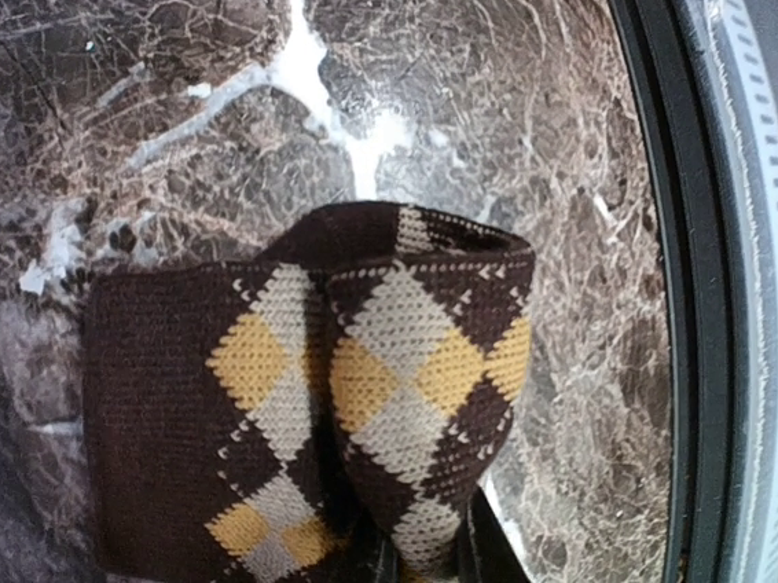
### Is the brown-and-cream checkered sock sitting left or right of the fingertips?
Left

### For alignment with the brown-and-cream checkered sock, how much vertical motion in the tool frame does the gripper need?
Up: 3.2 cm

